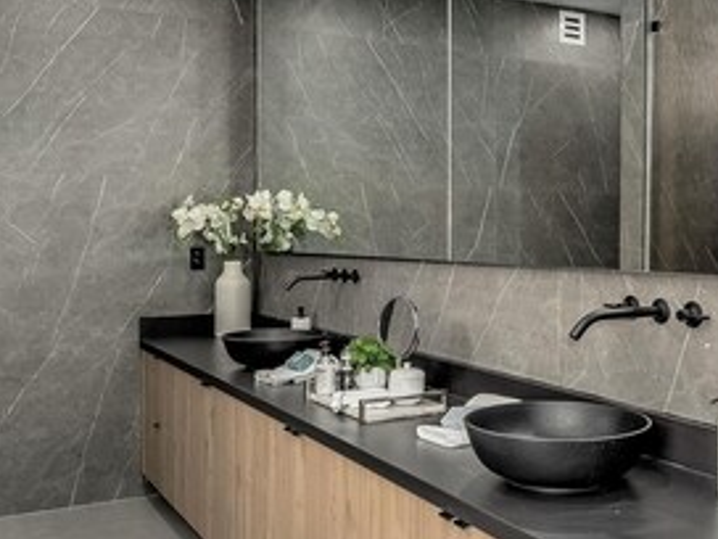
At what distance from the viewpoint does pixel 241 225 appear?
4667 mm

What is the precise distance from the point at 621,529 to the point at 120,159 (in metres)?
3.43

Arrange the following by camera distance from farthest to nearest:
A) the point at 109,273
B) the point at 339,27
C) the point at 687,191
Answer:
1. the point at 109,273
2. the point at 339,27
3. the point at 687,191

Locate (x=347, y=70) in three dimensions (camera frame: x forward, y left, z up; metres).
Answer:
(3.76, 0.04, 0.82)

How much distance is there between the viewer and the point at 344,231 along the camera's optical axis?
12.7 feet

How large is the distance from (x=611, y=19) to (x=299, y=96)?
214 cm

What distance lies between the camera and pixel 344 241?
153 inches

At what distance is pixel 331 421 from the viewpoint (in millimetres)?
2621

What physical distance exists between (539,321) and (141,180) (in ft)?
8.36

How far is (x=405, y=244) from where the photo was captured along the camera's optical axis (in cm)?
337

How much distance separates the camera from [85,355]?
4517mm

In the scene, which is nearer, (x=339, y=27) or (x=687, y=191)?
(x=687, y=191)

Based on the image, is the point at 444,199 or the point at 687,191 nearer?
the point at 687,191

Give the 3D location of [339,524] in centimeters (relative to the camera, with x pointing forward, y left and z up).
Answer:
(246, 4, -65)

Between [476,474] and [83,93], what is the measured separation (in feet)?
10.2

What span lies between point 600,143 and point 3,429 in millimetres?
3173

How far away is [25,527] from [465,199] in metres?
2.58

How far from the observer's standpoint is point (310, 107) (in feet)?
13.4

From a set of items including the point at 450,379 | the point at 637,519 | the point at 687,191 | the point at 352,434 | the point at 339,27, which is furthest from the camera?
the point at 339,27

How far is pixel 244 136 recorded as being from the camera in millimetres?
4736

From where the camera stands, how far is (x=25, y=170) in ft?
14.3

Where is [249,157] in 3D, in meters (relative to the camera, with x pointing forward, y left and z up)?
(4.75, 0.54, 0.58)

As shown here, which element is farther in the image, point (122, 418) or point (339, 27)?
point (122, 418)
